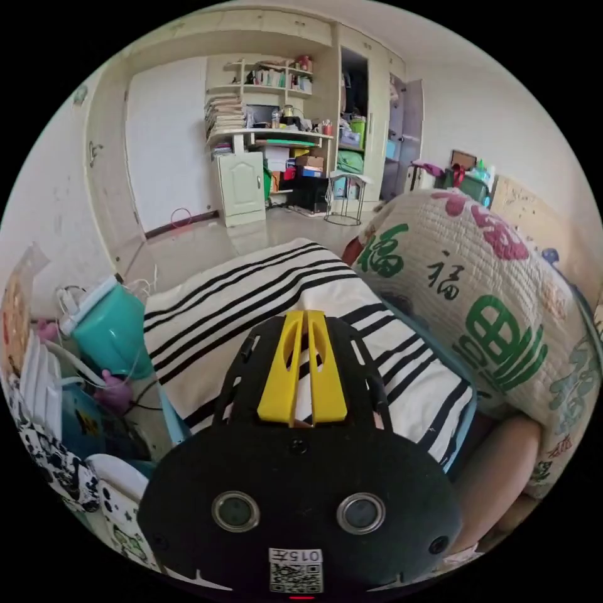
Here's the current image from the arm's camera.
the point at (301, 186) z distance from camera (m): 2.11
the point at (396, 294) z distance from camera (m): 0.34
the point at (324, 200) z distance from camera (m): 2.09
